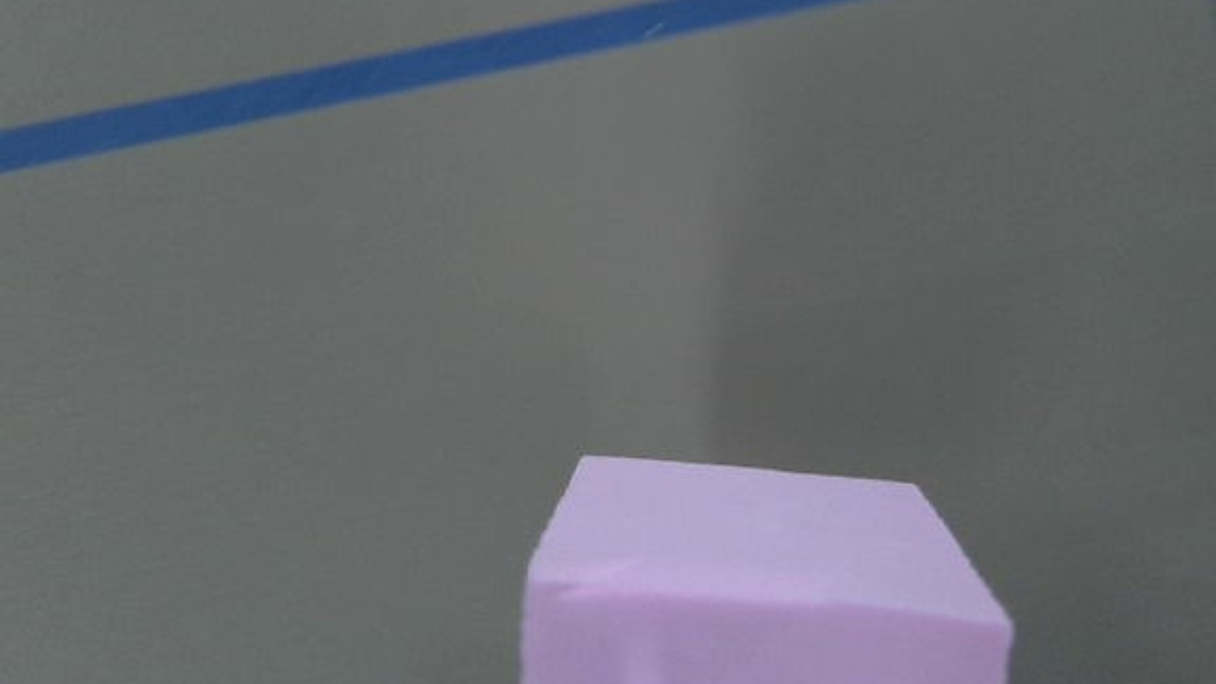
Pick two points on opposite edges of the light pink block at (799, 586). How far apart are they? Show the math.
Actual span ≈ 6.6 cm
Edge pixels: (526, 586), (984, 586)
Span in the image = 984 - 526 = 458 px
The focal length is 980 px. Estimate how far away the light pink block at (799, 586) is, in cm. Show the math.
Distance = focal length × actual span / span in the image = 980 × 6.6 / 458 = 14.1 cm
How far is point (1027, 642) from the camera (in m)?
0.252
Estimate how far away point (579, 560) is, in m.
0.136
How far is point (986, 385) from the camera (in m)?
0.253
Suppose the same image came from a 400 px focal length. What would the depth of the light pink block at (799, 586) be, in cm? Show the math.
Distance = focal length × actual span / span in the image = 400 × 6.6 / 458 = 5.8 cm
